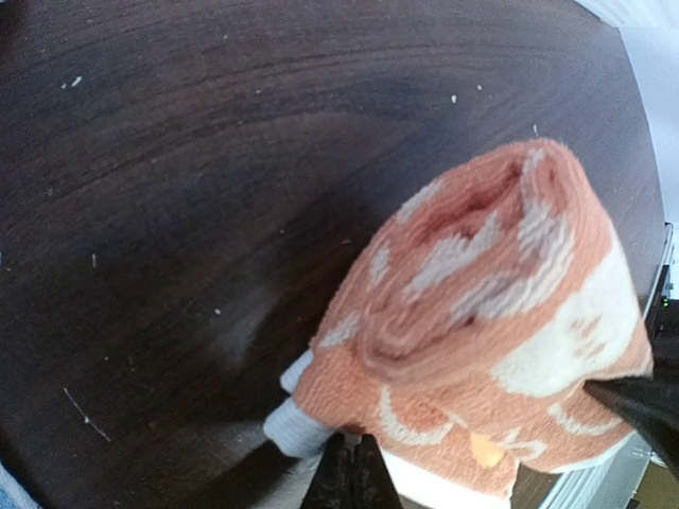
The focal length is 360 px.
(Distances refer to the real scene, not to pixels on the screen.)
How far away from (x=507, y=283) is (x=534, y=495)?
0.744 ft

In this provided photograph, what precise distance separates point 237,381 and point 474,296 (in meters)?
0.064

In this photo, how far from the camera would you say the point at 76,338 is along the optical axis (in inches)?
2.65

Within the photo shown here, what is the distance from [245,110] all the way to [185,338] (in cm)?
6.2

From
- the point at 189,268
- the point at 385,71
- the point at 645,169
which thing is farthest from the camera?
the point at 645,169

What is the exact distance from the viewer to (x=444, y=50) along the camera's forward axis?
0.127m

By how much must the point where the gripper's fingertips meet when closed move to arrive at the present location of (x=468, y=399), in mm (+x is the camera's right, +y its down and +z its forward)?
(31, -17, -5)

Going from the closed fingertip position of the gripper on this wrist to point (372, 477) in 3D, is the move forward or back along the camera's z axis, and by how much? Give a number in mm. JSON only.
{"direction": "back", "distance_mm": 24}

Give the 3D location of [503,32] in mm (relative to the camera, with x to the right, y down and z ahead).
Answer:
(83, -125, 152)

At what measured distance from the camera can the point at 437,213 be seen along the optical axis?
75 millimetres

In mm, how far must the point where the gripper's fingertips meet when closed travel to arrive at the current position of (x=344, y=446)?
12

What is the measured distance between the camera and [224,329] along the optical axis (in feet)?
0.287

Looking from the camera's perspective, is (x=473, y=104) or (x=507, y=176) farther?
(x=473, y=104)

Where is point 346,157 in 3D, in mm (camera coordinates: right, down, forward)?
(-1, -32, 104)

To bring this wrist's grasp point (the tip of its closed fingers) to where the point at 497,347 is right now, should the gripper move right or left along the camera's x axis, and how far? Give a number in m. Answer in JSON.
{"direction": "right", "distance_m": 0.027}

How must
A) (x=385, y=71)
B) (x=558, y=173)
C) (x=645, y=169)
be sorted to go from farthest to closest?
(x=645, y=169) → (x=385, y=71) → (x=558, y=173)

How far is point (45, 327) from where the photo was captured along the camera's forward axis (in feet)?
0.207

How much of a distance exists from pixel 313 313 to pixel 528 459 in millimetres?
108

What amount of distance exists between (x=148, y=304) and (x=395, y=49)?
11.6 cm

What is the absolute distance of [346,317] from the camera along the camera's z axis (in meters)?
0.080

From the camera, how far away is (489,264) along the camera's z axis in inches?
2.48

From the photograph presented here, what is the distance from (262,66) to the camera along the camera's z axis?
0.292 feet

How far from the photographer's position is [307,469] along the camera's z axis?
0.101 meters

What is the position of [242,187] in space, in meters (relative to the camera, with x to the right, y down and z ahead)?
(-0.027, -0.020, 0.089)

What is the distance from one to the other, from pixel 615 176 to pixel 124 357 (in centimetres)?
34.6

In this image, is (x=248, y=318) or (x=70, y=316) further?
(x=248, y=318)
